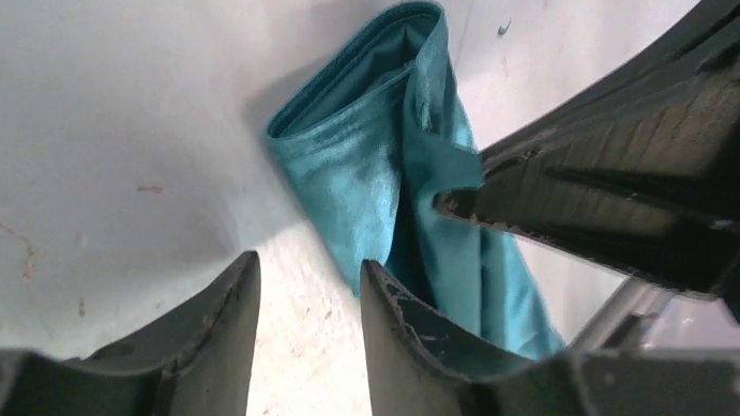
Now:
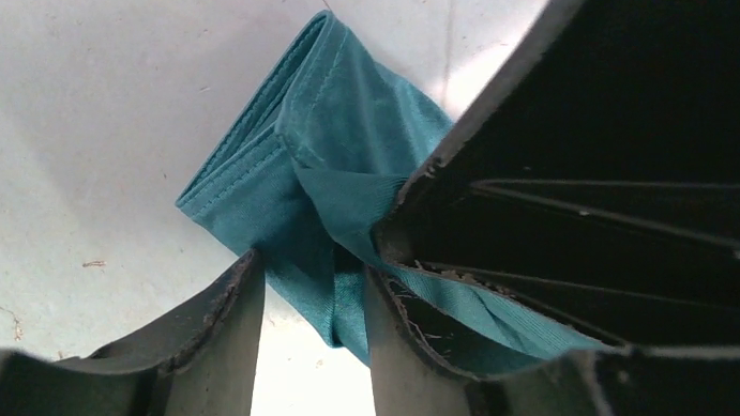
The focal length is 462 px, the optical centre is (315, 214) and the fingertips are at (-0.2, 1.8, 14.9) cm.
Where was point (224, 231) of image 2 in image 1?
[303, 173]
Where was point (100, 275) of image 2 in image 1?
[155, 204]
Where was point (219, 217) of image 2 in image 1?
[303, 159]
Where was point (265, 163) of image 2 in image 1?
[373, 114]
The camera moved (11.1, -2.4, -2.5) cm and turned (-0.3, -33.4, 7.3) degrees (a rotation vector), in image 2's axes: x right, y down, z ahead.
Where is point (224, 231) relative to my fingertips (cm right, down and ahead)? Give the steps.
Match in image 1: (303, 173)
Lens distortion: small
Without the rotation = (303, 173) rotated by (0.3, 33.4, -7.3) degrees = (595, 146)
Shift in x = 595 - 224 = 371 px
Pixels from centre = 595 - 315 = 280 px
Depth = (focal length * move right - pixels from centre * move ahead) / shift = (462 * 11.1 - 280 * (-2.5)) / 371 = (5128.2 - (-700)) / 371 = 5828.2 / 371 = 15.7 cm
Right of the camera = (x - centre x) * depth / focal length = (224 - 315) * 15.7 / 462 = -3.1 cm
Down from the camera = (y - centre y) * depth / focal length = (231 - 214) * 15.7 / 462 = 0.6 cm
From the fingertips = (right, down, depth) - fingertips = (-3.1, 0.6, 15.7) - (-0.2, 1.8, 14.9) = (-2.9, -1.2, 0.8) cm
Between the fingers? maybe
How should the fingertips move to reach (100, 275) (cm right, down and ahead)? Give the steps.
Match in image 1: (155, 204)
Lens distortion: small
Without the rotation = (155, 204) rotated by (0.3, 33.4, -7.3) degrees = (432, 204)
Shift in x = 432 - 100 = 332 px
Pixels from centre = 432 - 315 = 117 px
Depth = (focal length * move right - pixels from centre * move ahead) / shift = (462 * 11.1 - 117 * (-2.5)) / 332 = (5128.2 - (-292.5)) / 332 = 5420.7 / 332 = 16.3 cm
Right of the camera = (x - centre x) * depth / focal length = (100 - 315) * 16.3 / 462 = -7.6 cm
Down from the camera = (y - centre y) * depth / focal length = (275 - 214) * 16.3 / 462 = 2.2 cm
From the fingertips = (right, down, depth) - fingertips = (-7.6, 2.2, 16.3) - (-0.2, 1.8, 14.9) = (-7.4, 0.4, 1.4) cm
Between the fingers? no
